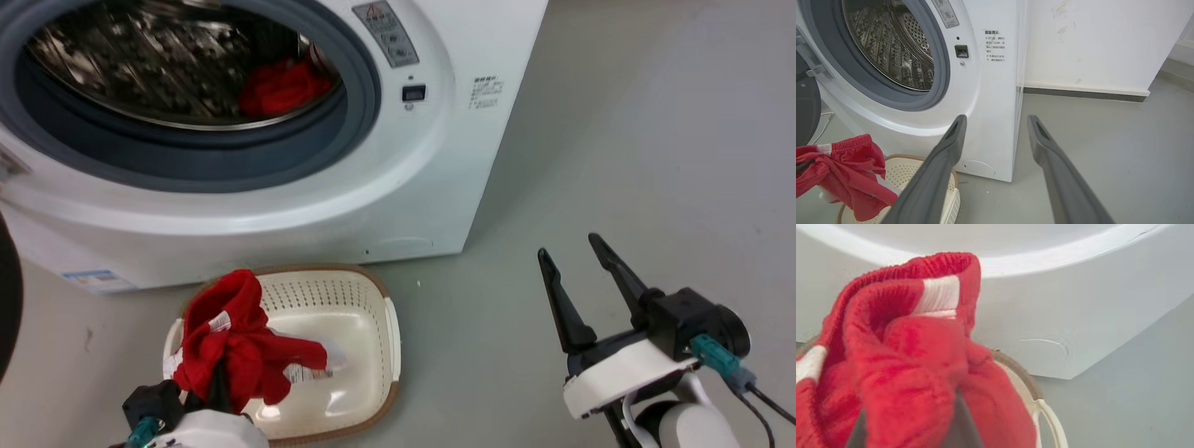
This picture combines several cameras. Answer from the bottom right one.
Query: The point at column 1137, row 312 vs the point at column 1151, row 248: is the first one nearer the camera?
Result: Nope
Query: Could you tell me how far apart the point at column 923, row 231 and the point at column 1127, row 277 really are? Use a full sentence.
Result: The segment joining the point at column 923, row 231 and the point at column 1127, row 277 has a length of 22.2 cm.
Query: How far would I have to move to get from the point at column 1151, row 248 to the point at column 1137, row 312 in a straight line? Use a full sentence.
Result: Going straight from the point at column 1151, row 248 to the point at column 1137, row 312 covers 10.9 cm.
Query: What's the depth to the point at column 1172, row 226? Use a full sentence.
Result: Measured from the camera, the point at column 1172, row 226 is 30.2 cm away.
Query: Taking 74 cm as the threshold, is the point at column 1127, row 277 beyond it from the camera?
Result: Nope
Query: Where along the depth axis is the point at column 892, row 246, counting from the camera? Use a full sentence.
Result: The distance from the camera to the point at column 892, row 246 comes out to 30.6 cm.
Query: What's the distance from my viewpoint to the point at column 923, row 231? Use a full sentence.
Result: The z-distance from the camera to the point at column 923, row 231 is 29.7 cm.
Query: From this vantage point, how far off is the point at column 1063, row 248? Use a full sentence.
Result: Relative to the camera, the point at column 1063, row 248 sits at a depth of 33.1 cm.
